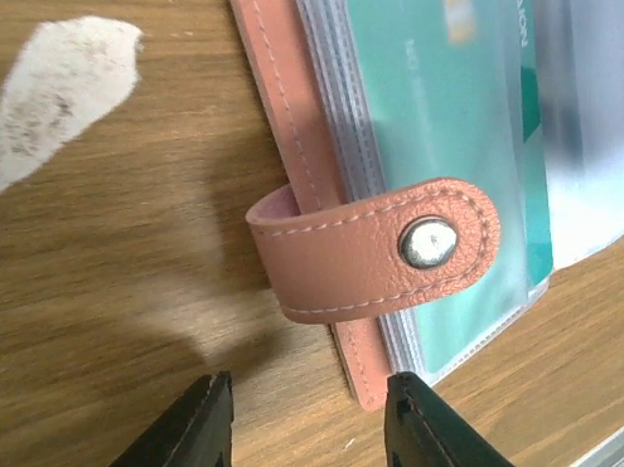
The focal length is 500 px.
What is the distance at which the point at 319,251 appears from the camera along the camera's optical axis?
0.273 ft

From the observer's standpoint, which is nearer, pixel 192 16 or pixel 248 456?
pixel 192 16

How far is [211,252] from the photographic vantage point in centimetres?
9.6

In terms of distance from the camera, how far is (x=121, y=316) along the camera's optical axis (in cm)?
8.9

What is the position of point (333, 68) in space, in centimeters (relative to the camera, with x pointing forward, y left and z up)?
(8.9, -0.4, 3.0)

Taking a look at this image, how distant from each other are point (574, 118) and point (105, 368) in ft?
0.430

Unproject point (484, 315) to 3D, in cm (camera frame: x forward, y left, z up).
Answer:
(12.2, -4.2, -2.0)

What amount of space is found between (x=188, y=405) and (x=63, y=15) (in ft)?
0.210

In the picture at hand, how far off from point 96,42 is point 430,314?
8.5cm

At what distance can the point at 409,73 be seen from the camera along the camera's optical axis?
96mm

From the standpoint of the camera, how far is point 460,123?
106 mm

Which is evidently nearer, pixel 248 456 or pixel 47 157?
pixel 47 157

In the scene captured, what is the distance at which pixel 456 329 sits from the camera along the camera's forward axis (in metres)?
0.117

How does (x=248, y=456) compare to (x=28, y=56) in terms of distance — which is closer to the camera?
(x=28, y=56)

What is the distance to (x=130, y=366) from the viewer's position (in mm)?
92

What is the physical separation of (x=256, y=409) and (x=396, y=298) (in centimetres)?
4.5

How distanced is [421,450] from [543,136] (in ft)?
0.302

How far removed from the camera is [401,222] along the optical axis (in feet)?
0.265

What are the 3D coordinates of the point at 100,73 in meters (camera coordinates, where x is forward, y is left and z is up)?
(0.079, 0.034, 0.026)

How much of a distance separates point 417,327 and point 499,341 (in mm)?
57

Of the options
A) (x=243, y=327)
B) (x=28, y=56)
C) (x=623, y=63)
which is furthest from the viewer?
(x=623, y=63)

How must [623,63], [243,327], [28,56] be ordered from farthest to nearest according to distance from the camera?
1. [623,63]
2. [243,327]
3. [28,56]

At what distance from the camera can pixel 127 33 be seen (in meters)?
0.080
